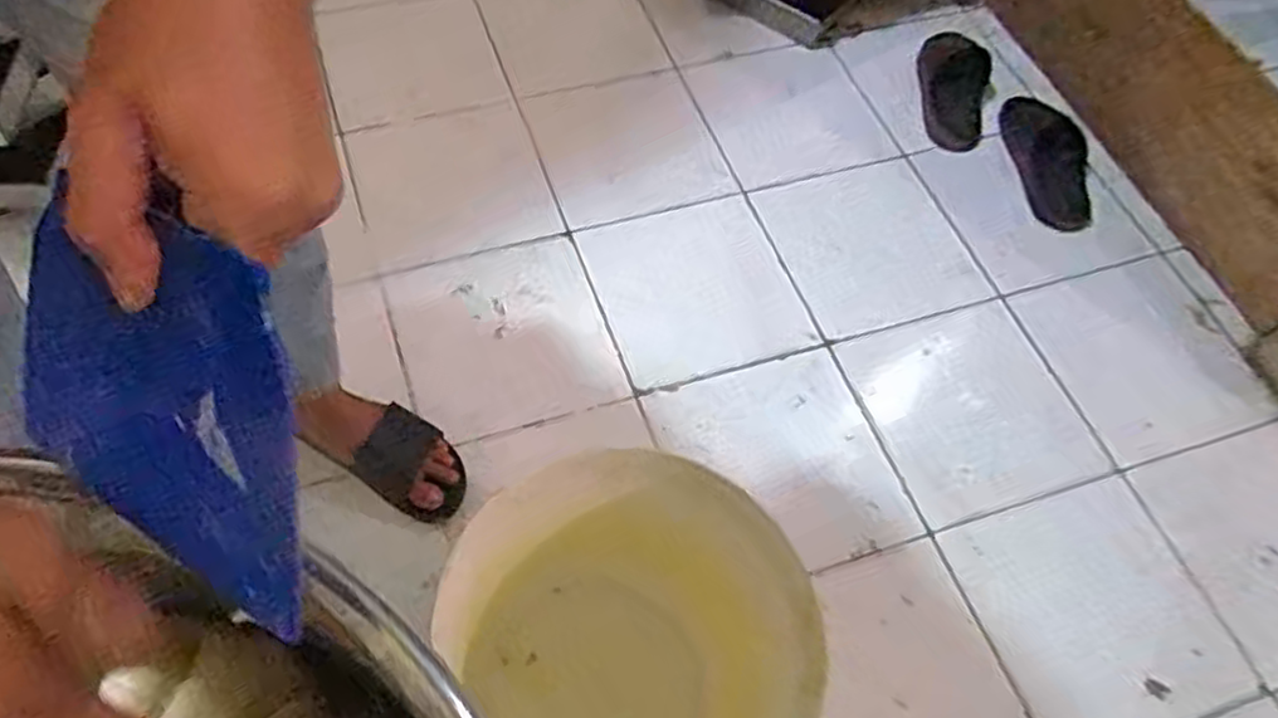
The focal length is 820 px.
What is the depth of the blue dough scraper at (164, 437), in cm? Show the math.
Edges: (60, 176), (294, 642)
Real span ≈ 19.0 cm
Span in the image = √((294 − 60)² + (642 − 176)²) = 521 px
Distance = focal length × real span ÷ span in the image = 820 × 19.0 ÷ 521 = 29.9 cm
